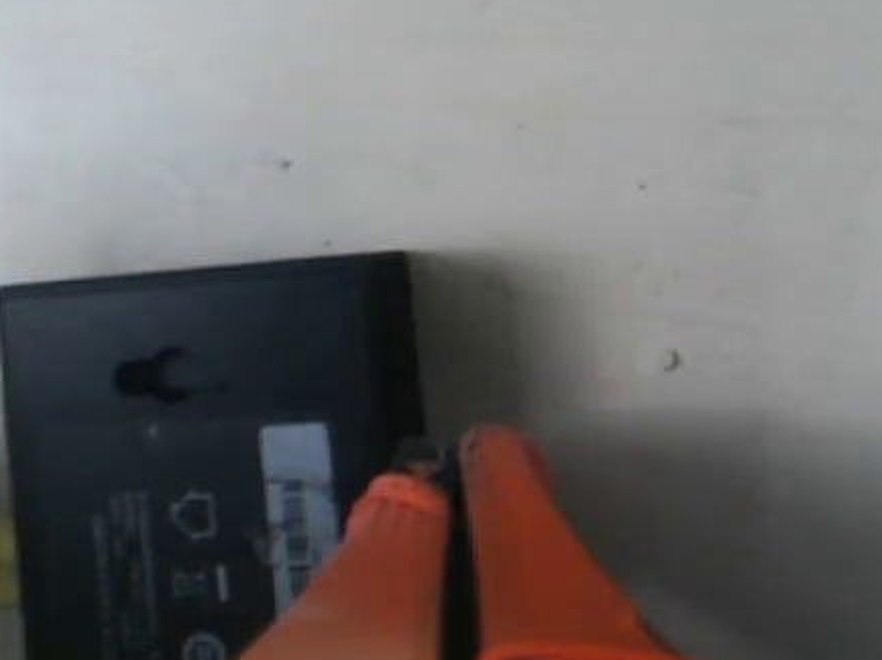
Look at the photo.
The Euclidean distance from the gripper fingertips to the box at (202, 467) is 0.03 m.
